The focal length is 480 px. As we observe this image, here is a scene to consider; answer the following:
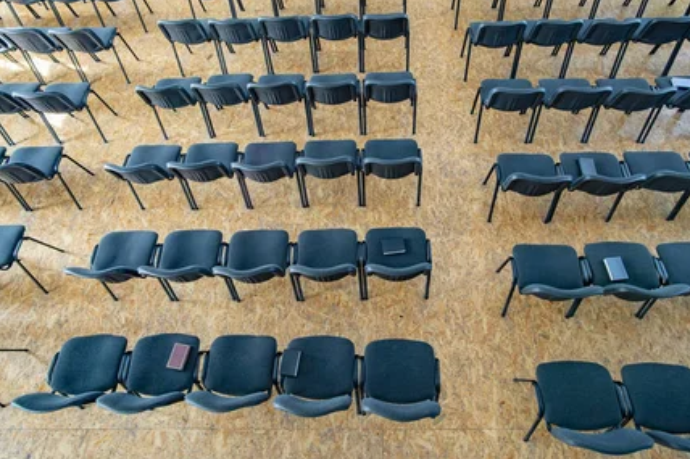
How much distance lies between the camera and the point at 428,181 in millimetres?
4685

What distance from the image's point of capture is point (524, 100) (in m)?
4.32

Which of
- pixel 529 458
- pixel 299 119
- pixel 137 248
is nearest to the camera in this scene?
pixel 529 458

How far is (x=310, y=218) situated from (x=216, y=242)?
3.15 ft

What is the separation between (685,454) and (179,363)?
3.45 m

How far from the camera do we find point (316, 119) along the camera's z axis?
5.28 m

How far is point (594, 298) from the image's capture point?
3.92m

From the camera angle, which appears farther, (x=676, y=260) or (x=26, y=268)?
(x=26, y=268)

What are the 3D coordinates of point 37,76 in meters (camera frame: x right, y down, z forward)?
(-3.85, -1.93, 6.04)

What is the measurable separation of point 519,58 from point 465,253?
280 centimetres

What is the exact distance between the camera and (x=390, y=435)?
3.44 m

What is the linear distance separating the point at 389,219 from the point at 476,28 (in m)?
2.21

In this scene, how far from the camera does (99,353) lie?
3.44 metres

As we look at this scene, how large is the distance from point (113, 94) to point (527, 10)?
17.5ft

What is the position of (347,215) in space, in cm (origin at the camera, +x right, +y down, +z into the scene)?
(2, -14, 453)

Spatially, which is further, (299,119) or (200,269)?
(299,119)

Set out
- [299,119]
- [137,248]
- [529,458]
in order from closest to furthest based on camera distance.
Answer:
1. [529,458]
2. [137,248]
3. [299,119]

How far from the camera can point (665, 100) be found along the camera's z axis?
4276mm

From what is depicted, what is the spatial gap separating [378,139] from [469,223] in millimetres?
1258

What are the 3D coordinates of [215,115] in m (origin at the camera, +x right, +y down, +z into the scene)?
(-1.45, -1.29, 5.39)

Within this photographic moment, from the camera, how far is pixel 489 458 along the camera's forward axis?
3313 mm

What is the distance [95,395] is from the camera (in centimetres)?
313

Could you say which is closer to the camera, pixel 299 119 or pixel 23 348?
pixel 23 348
